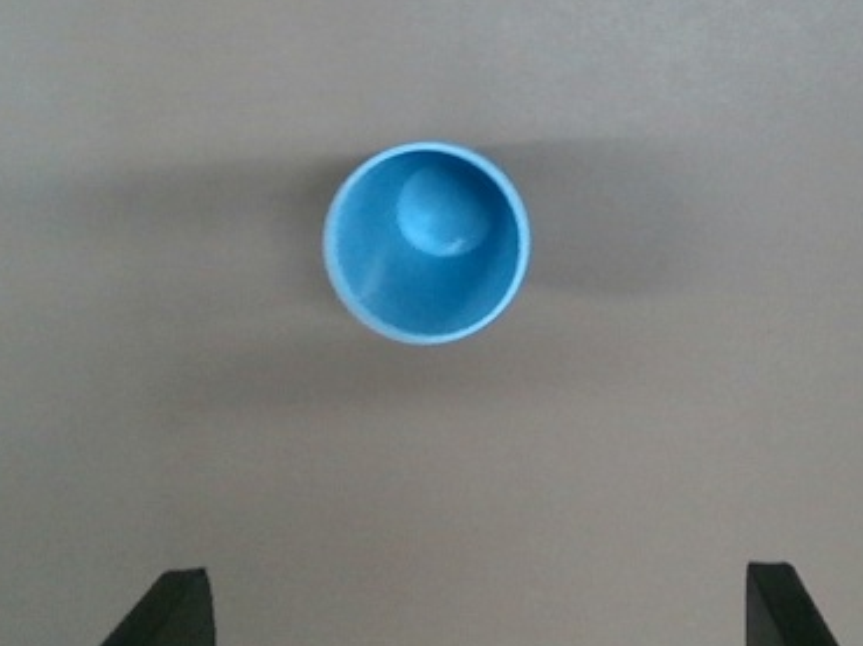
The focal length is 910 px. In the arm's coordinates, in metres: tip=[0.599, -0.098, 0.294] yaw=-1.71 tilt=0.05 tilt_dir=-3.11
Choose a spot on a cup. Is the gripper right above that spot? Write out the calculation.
Cup: at (428, 225)
Spot straight below the gripper: (508, 274)
Gap right in the image ≈ -0.040 m
Gap up in the image ≈ 0.026 m
Image right, in the arm's axes = (cos(yaw), sin(yaw)) = (cos(-1.71), sin(-1.71)) = (-0.139, -0.990)
Image up, in the arm's axes = (-sin(yaw), cos(yaw)) = (0.990, -0.139)
Move = gap right · image right + gap up · image up = -0.040 · (-0.139, -0.990) + 0.026 · (0.990, -0.139) = (0.031, 0.036) m
New position = tip + move = (0.599, -0.098) + (0.031, 0.036) = (0.630, -0.062) m
Distance to move = √(0.031² + 0.036²) = 0.048 m
Lined up (within 0.02 m)? 0.048 ≥ 0.02, so no
